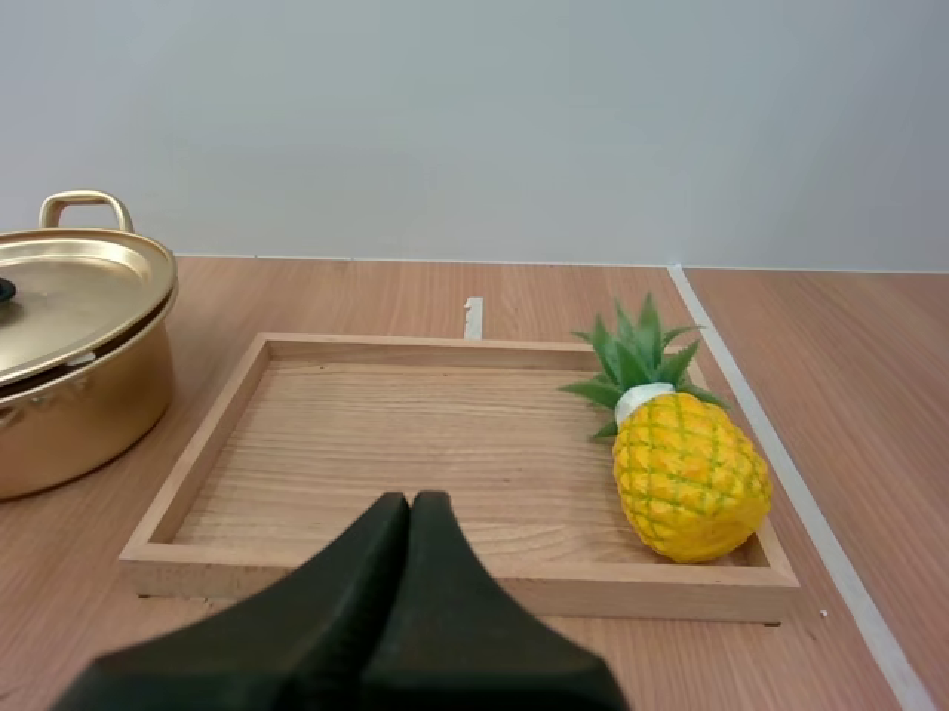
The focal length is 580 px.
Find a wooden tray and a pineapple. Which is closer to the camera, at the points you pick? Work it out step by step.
Wooden tray: at (323, 422), depth ~ 30.6 cm
Pineapple: at (690, 474), depth ~ 20.9 cm
Depths: 20.9 < 30.6
Closer to the camera: pineapple
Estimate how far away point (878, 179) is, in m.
0.429
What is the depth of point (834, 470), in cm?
29.5
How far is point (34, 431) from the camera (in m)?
0.248
